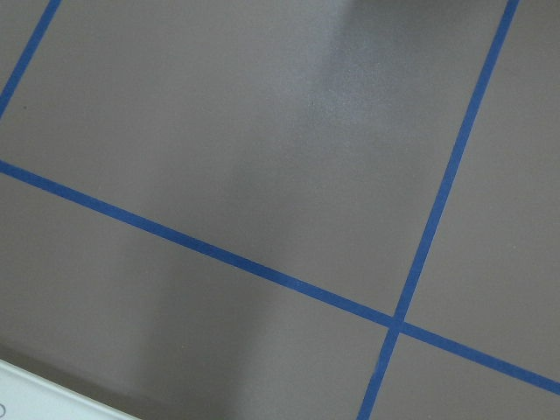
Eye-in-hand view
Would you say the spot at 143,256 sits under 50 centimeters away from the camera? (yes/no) Yes
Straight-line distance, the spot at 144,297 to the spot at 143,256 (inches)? approx 1.4 inches
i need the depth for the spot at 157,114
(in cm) 37.2 centimeters.
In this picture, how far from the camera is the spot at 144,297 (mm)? Somewhere near 353 millimeters.
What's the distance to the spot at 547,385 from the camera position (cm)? Its depth is about 36.0 centimeters.
